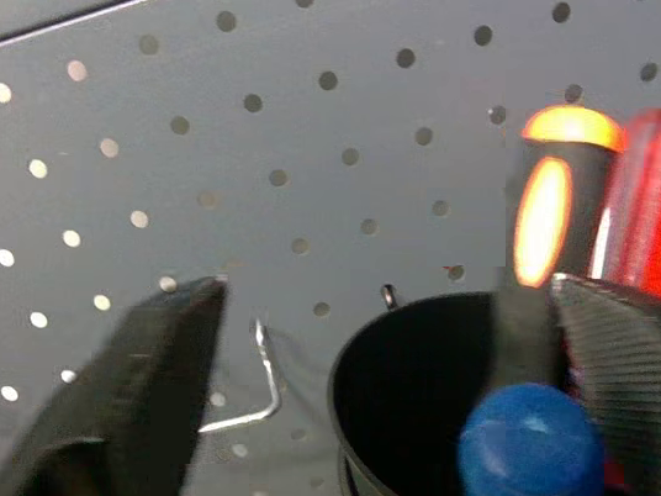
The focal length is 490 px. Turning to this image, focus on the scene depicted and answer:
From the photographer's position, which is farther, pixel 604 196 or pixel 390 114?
pixel 390 114

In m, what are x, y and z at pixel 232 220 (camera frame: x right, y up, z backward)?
(-0.037, 0.010, -0.183)

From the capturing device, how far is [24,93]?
0.168m

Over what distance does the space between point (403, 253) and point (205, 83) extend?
3.71 inches

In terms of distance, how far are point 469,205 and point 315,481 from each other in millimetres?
147

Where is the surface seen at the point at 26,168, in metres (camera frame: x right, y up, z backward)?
(-0.110, 0.029, -0.177)

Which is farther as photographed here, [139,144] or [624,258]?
[139,144]

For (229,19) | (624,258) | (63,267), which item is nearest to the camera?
(624,258)

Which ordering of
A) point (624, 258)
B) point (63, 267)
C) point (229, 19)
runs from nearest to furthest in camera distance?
point (624, 258) → point (229, 19) → point (63, 267)

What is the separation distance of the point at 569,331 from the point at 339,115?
108mm

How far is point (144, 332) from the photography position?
74 mm

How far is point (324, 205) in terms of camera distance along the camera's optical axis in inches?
7.12

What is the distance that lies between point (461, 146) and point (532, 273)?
7.6 cm

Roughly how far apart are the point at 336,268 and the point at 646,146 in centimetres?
11.4

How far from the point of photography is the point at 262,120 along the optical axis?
0.170 meters

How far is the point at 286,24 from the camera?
160 millimetres

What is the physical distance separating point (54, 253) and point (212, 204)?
0.215ft

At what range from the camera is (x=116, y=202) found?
0.595 ft

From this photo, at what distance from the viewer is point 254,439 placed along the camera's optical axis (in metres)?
0.218

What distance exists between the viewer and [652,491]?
0.069 m

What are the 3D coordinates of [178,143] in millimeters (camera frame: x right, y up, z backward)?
(-54, 37, -174)

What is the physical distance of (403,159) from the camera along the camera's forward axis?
0.174 m
